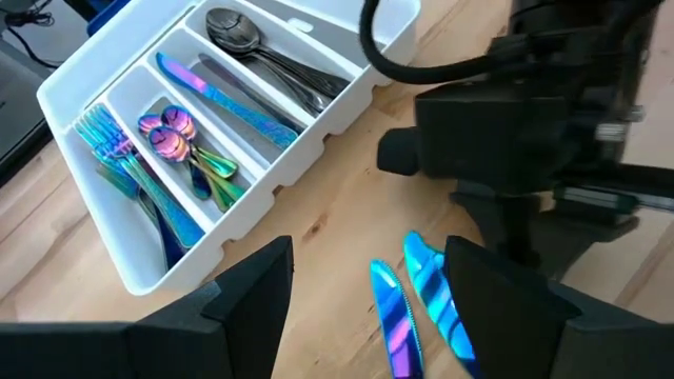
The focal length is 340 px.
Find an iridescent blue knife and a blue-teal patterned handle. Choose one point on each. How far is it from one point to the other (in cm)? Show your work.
Iridescent blue knife: pixel (398, 326), depth: about 21.0 cm
Blue-teal patterned handle: pixel (187, 232), depth: about 27.7 cm
Offset in the image plane: about 16.8 cm
Depth offset = 27.7 - 21.0 = 6.7 cm
Distance = sqrt(offset in the image plane^2 + depth offset^2) = sqrt(16.8^2 + 6.7^2) = 18.1 cm
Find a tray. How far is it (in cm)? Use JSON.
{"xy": [111, 77], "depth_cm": 39.0}
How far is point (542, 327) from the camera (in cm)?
6.2
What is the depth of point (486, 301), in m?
0.082
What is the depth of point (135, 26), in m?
0.384
